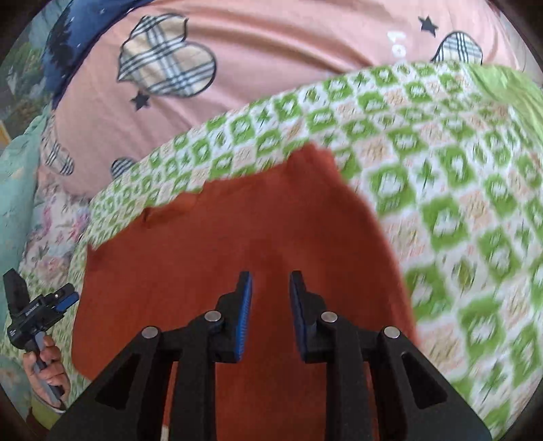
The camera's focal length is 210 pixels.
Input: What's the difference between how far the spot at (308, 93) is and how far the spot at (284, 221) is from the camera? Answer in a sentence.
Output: Taking the spot at (284, 221) as the reference, the spot at (308, 93) is farther away by 73 mm.
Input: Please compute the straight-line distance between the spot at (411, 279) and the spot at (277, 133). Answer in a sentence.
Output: Taking depth into account, the spot at (411, 279) and the spot at (277, 133) are 249 mm apart.
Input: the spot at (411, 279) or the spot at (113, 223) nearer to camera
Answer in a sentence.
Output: In the comparison between the spot at (411, 279) and the spot at (113, 223), the closer to the camera is the spot at (411, 279).
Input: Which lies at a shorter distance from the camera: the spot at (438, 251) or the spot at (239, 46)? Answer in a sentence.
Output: In the comparison between the spot at (438, 251) and the spot at (239, 46), the closer to the camera is the spot at (438, 251).
